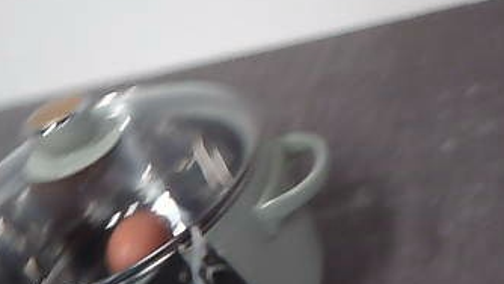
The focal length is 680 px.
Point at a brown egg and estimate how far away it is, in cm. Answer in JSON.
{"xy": [142, 233], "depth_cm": 46.9}
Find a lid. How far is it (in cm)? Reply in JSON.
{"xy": [145, 157], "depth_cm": 52.6}
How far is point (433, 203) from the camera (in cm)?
50.8
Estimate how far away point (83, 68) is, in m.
0.997
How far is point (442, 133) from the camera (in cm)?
57.6
